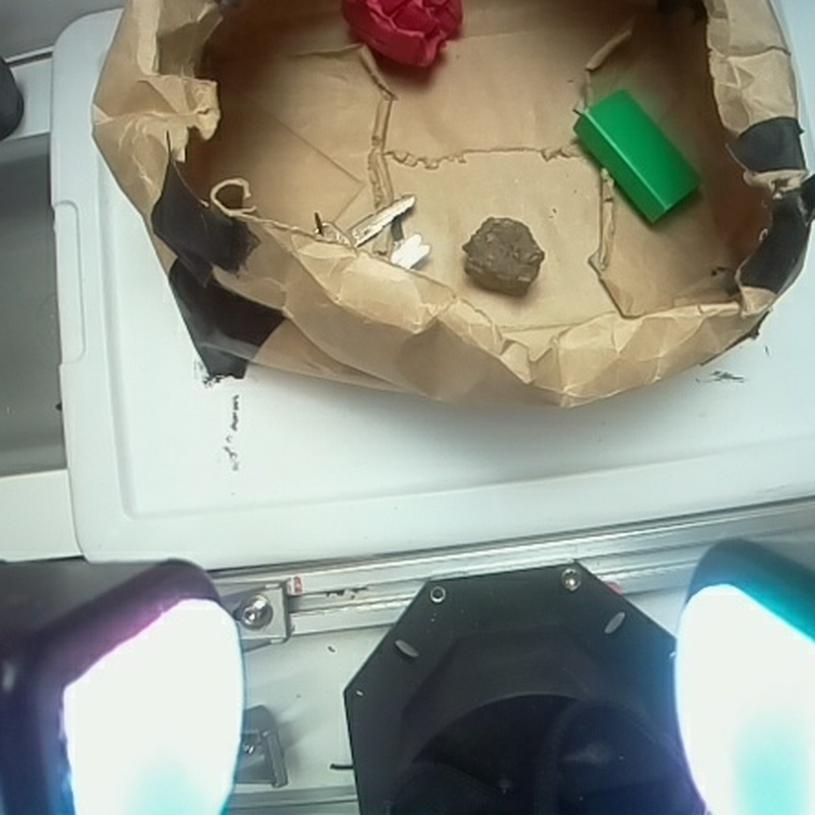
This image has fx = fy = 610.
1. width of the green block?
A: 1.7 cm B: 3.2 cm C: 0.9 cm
B
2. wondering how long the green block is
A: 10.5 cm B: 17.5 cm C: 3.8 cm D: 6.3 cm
D
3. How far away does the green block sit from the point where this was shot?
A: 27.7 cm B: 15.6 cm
A
